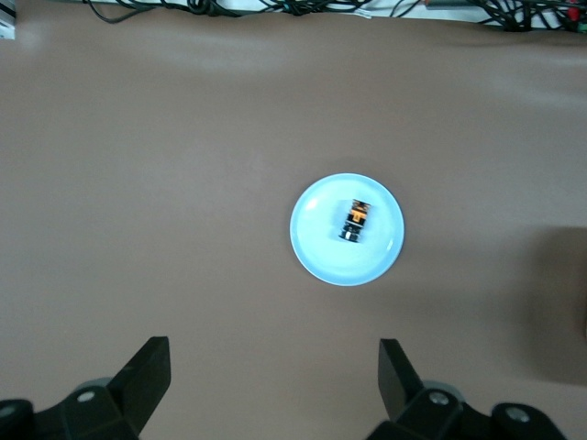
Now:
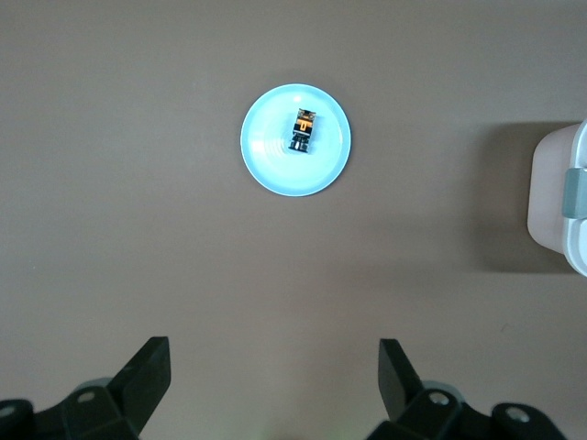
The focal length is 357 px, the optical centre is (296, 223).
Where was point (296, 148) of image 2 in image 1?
[347, 238]
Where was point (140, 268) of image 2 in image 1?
[173, 341]
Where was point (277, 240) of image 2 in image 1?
[318, 326]
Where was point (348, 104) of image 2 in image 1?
[401, 194]
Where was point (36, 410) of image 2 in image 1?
on the gripper
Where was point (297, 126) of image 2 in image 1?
[350, 216]
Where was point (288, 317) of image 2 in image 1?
[322, 408]
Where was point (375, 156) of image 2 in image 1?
[426, 249]
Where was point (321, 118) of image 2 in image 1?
[374, 208]
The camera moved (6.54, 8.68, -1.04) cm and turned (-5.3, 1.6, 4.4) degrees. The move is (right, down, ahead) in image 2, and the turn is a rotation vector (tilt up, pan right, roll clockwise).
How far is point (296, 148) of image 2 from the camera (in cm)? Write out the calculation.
Match in image 1: (347, 238)
Lens distortion: small
Corrected for the turn = (347, 238) rotated by (5.3, -1.6, -4.4) degrees = (337, 201)
Parallax in y = 201 - 148 = 53 px
Pixels from centre = 201 - 223 = -22 px
Depth = (focal length * move down - pixels from centre * move ahead) / parallax = (357 * 8.68 - (-22) * (-1.04)) / 53 = (3098.76 - 22.88) / 53 = 3075.88 / 53 = 58.0 cm
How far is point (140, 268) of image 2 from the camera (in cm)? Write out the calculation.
Match in image 1: (173, 341)
Lens distortion: small
Corrected for the turn = (173, 341) rotated by (5.3, -1.6, -4.4) degrees = (173, 316)
Parallax in y = 316 - 268 = 48 px
Pixels from centre = 316 - 223 = 93 px
Depth = (focal length * move down - pixels from centre * move ahead) / parallax = (357 * 8.68 - 93 * (-1.04)) / 48 = (3098.76 - (-96.72)) / 48 = 3195.48 / 48 = 66.6 cm
